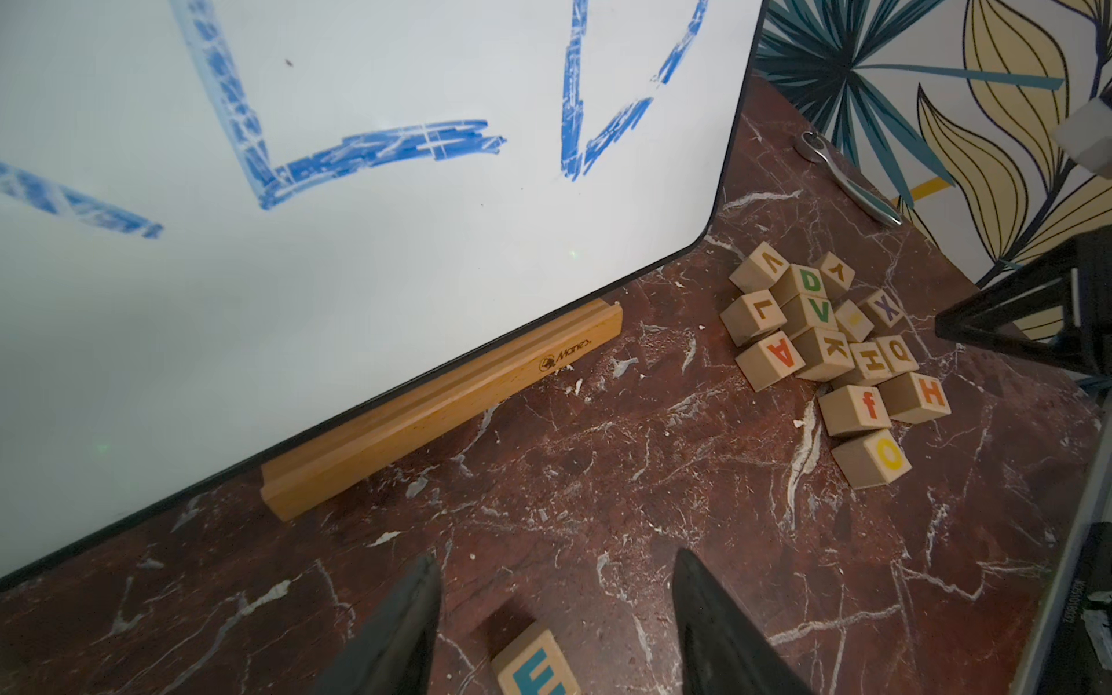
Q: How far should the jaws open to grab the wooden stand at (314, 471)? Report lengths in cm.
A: 2.5 cm
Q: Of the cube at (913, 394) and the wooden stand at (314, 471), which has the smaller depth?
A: I'd say the wooden stand.
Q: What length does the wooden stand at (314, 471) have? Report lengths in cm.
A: Probably 18.9 cm.
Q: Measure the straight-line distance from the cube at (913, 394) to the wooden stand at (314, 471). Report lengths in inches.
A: 16.5 in or so.
